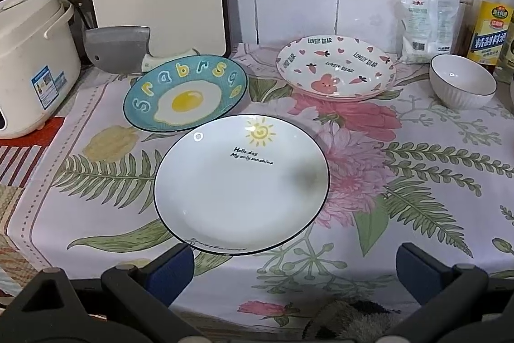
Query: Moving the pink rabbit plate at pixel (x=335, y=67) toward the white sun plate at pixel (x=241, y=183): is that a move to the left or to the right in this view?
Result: left
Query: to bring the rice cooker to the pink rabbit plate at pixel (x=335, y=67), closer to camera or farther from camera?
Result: farther
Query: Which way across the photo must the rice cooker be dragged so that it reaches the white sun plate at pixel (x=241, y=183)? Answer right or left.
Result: right
